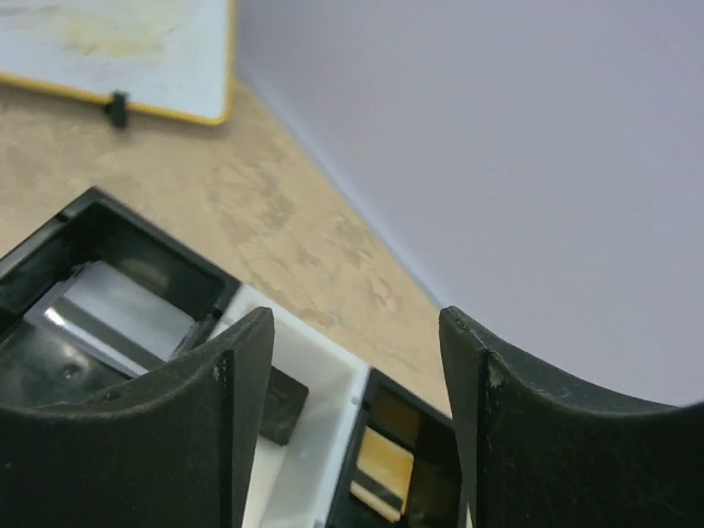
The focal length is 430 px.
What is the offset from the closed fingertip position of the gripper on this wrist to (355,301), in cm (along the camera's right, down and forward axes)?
(-0.3, 2.0, 33.5)

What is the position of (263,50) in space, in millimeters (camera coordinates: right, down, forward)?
(-123, -281, 548)

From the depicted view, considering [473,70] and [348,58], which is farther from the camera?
[348,58]

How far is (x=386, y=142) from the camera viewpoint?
0.520 metres

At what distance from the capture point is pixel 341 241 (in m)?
0.517

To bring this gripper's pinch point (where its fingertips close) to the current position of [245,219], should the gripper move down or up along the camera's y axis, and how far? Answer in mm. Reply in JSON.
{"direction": "up", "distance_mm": 68}

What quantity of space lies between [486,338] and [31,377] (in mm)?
304

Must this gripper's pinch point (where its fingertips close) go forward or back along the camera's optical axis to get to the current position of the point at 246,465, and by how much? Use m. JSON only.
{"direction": "back", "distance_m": 0.034}

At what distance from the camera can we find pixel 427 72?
455 mm

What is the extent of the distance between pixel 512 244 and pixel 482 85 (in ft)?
0.583

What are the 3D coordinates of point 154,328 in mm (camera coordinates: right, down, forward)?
(-158, 45, 332)

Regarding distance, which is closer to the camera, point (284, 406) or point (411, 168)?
point (284, 406)

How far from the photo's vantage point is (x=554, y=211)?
1.488 feet

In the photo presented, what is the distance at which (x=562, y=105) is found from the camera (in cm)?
40.2

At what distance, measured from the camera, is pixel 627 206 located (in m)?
0.414

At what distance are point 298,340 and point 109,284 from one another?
0.493 feet

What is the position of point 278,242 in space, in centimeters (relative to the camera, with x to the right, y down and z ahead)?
(-8.5, -2.9, 46.0)

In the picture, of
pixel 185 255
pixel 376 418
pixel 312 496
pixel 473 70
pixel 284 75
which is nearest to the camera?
pixel 312 496

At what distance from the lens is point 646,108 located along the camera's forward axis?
37.1cm

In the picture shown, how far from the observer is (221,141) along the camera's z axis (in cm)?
48.2

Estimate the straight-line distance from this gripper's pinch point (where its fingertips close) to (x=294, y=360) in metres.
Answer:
0.223

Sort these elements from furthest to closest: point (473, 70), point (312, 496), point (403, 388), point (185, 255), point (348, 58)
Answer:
point (348, 58)
point (473, 70)
point (403, 388)
point (185, 255)
point (312, 496)

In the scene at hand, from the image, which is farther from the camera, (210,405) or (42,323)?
(42,323)

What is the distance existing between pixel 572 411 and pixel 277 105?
57.7 centimetres

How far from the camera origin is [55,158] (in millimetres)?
360

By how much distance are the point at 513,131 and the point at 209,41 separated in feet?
1.070

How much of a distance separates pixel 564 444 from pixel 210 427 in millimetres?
66
